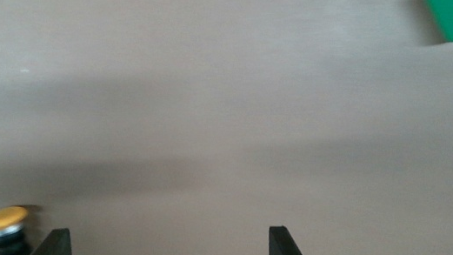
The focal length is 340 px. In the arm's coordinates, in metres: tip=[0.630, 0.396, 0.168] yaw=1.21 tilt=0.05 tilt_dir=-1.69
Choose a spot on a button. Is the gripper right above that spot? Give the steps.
Button: pixel (6, 233)
Spot straight below the gripper: (187, 148)
Gap right in the picture ≈ -0.171 m
Gap up in the picture ≈ -0.074 m
Picture right, in the arm's axes = (cos(yaw), sin(yaw)) = (cos(1.21), sin(1.21)) = (0.353, 0.936)
Picture up, in the arm's axes = (-sin(yaw), cos(yaw)) = (-0.936, 0.353)
Move = gap right × picture right + gap up × picture up = -0.171 × (0.353, 0.936) + (-0.074) × (-0.936, 0.353) = (0.009, -0.186) m
New position = tip + move = (0.630, 0.396) + (0.009, -0.186) = (0.639, 0.210) m
Length of the move = √(0.009² + (-0.186)²) = 0.186 m
Lined up (within 0.02 m)? 0.186 ≥ 0.02, so no
